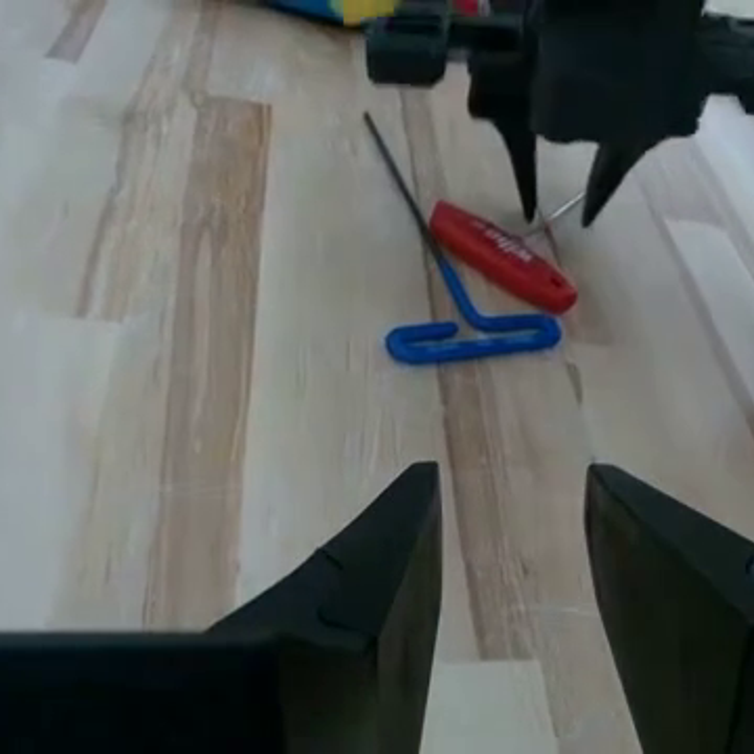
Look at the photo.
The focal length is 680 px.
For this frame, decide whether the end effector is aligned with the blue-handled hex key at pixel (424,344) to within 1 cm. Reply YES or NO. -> NO.
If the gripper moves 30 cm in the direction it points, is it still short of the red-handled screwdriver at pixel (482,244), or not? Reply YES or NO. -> NO.
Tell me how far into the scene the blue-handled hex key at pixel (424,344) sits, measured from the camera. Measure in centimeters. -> Approximately 26.9 cm.
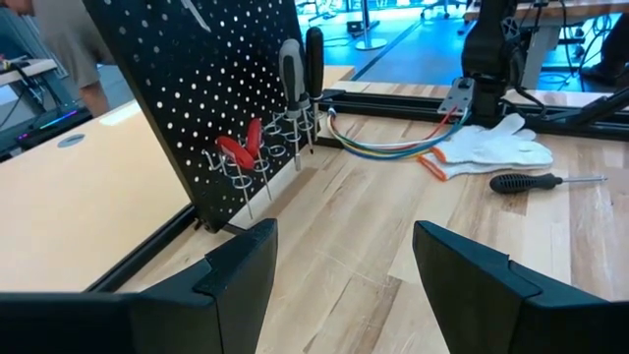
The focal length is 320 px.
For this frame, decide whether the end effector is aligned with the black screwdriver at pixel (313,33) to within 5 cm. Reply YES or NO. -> NO.
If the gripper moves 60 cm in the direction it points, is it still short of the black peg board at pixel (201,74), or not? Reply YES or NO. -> NO.
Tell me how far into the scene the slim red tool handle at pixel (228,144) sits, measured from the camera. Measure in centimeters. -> Approximately 41.1 cm.
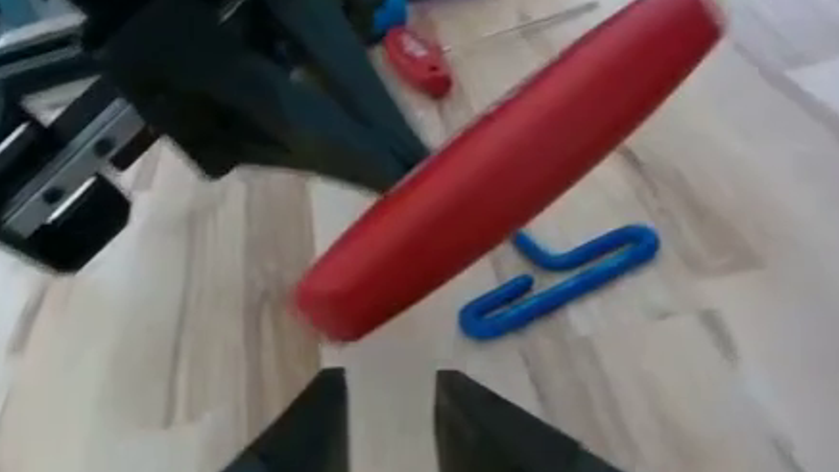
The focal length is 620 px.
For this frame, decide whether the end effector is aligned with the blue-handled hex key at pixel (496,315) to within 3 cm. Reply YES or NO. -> NO.
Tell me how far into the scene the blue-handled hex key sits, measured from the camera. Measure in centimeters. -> Approximately 22.0 cm.
